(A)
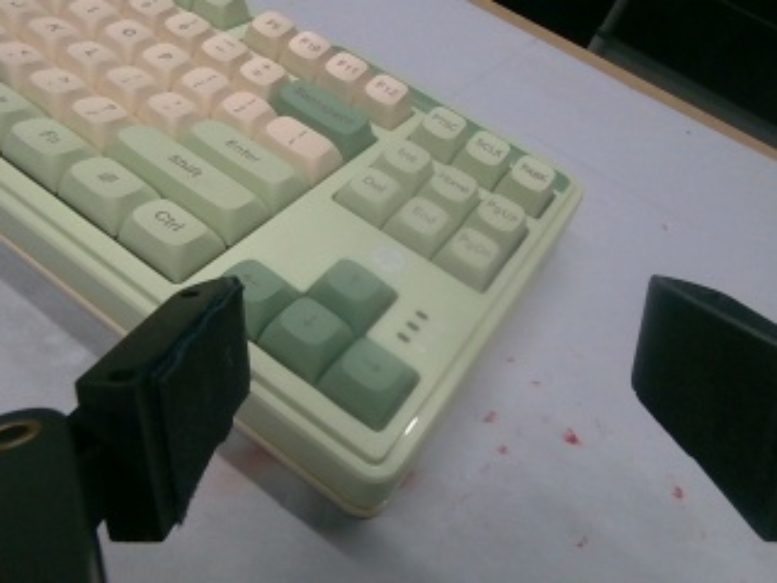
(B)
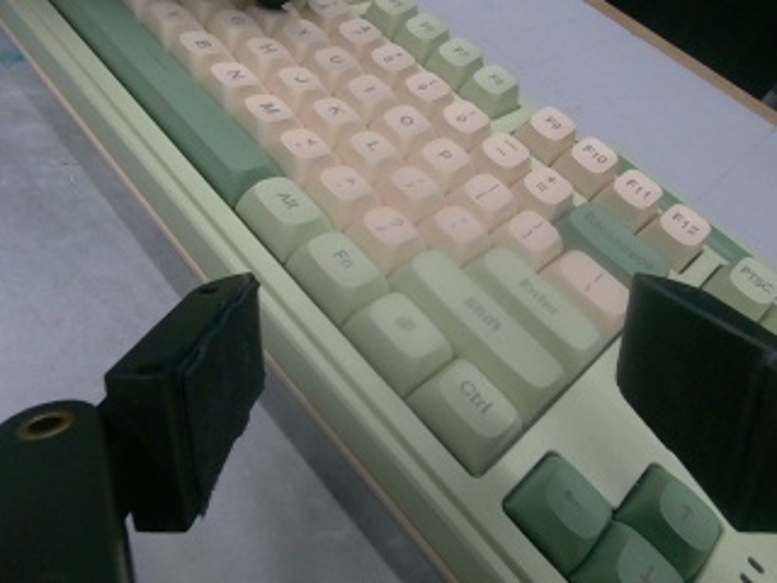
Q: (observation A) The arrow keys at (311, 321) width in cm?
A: About 1.7 centimeters.
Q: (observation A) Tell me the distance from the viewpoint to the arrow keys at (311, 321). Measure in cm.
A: The camera is 13.2 centimeters from the arrow keys at (311, 321).
